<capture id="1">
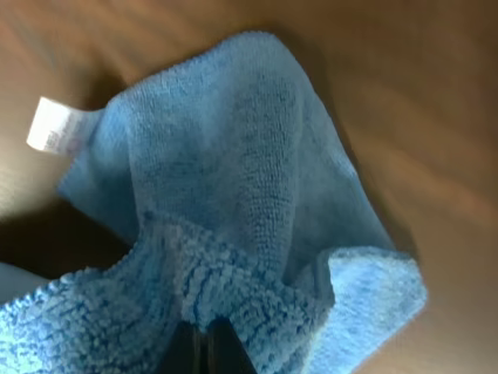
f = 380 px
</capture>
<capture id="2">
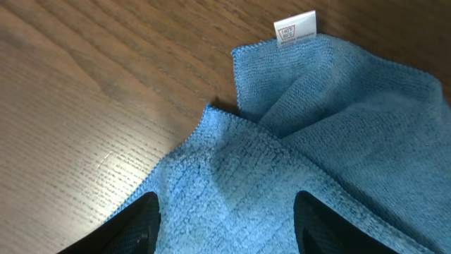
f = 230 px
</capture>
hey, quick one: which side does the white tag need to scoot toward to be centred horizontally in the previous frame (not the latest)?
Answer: right
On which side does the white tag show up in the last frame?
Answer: right
